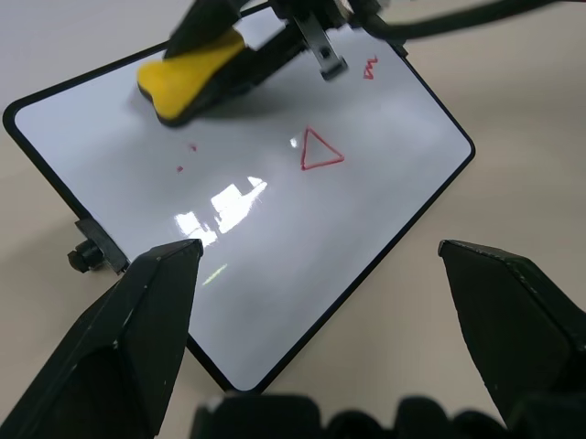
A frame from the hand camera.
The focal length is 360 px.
Question: how far between the intact triangle at (319, 150) and the squiggle at (371, 66)
(in millimeters)
Answer: 98 mm

Question: If you stretched a string from the whiteboard at (274, 275) straight to the spot at pixel (466, 140), how long would it be? (in millimeters)
Answer: 215 mm

Question: Out of the whiteboard at (274, 275) and the squiggle at (371, 66), which one is the farther away?
Answer: the squiggle

Question: What distance is the intact triangle at (319, 150) from the camera at? (in millimeters)
Answer: 245 mm

Question: Is the spot at pixel (91, 355) more remote from the camera than the spot at pixel (418, 198)? Write 1 for yes and 0 for no.
Answer: 0

Question: Who's farther from the camera here, the spot at pixel (75, 190) or the spot at pixel (501, 299)?
Answer: the spot at pixel (75, 190)

